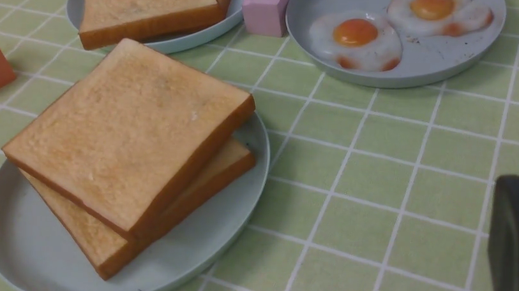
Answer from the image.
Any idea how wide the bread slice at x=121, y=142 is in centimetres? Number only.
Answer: 11.5
